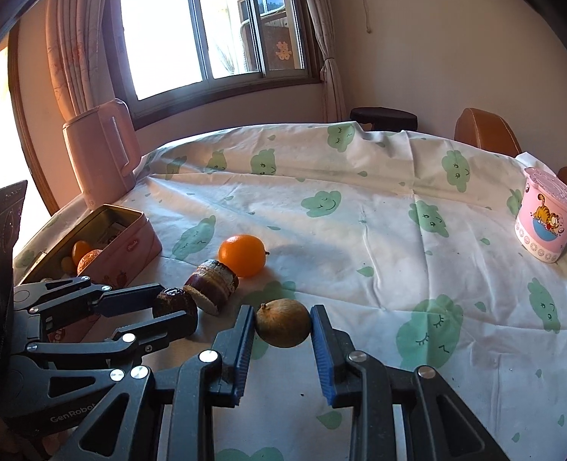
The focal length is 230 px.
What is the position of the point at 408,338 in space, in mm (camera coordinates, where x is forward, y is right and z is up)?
(123, 81, -68)

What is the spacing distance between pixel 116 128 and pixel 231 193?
1.089 feet

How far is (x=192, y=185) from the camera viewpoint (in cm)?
35.5

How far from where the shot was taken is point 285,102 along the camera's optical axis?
169.6 cm

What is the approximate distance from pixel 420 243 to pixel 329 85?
220.7 centimetres

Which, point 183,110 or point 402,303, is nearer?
point 402,303

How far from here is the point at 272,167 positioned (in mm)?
345

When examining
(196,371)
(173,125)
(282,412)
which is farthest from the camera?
(173,125)

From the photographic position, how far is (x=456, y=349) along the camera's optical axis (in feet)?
0.354

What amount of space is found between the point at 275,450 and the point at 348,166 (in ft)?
1.024

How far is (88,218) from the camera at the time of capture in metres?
0.254

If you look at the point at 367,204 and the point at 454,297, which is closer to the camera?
the point at 454,297

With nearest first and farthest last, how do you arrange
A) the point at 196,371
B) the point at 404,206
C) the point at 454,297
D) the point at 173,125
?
the point at 196,371 → the point at 454,297 → the point at 404,206 → the point at 173,125

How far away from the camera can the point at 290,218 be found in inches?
9.82

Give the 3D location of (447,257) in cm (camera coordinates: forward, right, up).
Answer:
(17.3, 14.8, -2.1)

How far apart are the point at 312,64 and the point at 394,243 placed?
2275 millimetres

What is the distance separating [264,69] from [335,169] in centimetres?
168.7

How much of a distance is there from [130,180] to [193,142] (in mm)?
173

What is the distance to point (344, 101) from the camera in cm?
204.4

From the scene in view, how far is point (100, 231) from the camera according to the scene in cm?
27.8

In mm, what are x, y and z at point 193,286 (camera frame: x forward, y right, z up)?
(151, -63, -38)

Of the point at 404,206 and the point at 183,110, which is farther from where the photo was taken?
the point at 183,110

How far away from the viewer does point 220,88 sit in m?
1.279
